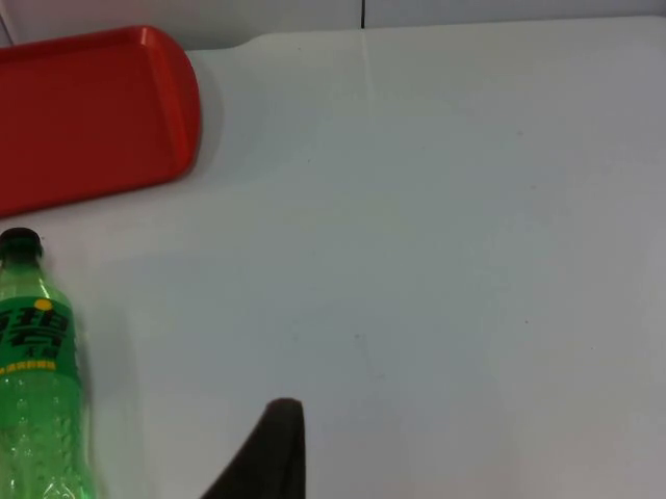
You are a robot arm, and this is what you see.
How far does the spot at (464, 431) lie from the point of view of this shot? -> It's 41.8 centimetres away.
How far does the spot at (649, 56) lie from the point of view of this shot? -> It's 69.6 centimetres away.
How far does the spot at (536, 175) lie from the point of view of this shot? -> It's 57.6 centimetres away.
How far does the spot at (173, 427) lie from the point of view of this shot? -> It's 42.3 centimetres away.
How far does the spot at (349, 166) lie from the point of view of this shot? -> It's 58.6 centimetres away.
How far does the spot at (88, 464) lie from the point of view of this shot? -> It's 40.7 centimetres away.
